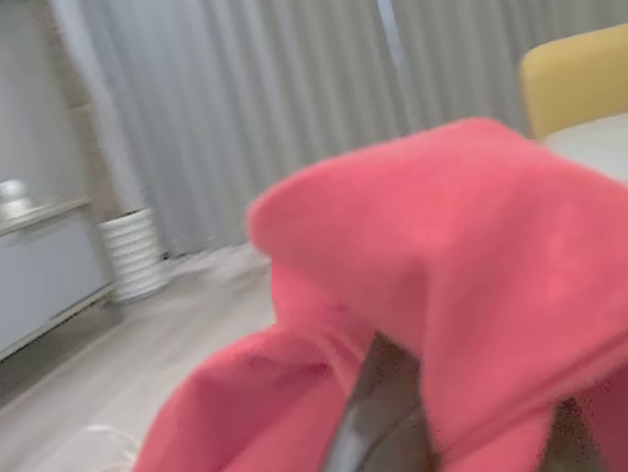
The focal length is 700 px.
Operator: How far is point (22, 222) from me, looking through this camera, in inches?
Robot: Estimated at 96.9 inches.
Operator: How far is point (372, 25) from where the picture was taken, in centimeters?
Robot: Roughly 346.7 centimeters.
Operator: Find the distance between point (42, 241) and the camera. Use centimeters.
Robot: Estimated at 254.4 centimeters.
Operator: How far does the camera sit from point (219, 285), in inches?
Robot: Somewhere near 120.8 inches.
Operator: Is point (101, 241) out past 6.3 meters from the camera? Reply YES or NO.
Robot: NO
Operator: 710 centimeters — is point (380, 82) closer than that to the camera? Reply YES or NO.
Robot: YES
